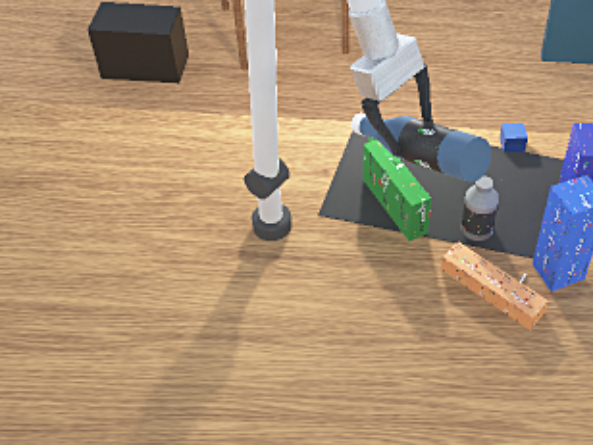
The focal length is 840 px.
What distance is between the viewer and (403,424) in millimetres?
1279

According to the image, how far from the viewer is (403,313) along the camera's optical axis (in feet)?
4.632

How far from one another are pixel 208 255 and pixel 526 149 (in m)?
0.654

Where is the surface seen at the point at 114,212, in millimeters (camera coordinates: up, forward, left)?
(19, 1596, 318)

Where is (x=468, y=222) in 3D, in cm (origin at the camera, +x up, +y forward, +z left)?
(-0.1, 147.7, -30.5)

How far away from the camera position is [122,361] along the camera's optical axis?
1.390 meters

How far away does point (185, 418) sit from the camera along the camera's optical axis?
1316 millimetres

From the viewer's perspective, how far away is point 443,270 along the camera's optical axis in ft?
4.791

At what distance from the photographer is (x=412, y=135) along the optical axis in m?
1.108

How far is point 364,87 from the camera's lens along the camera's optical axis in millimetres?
1068

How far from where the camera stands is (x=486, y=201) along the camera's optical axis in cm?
143.2

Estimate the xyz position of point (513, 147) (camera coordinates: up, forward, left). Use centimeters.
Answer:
(14.9, 163.4, -42.9)

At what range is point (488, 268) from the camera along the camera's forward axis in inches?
55.69
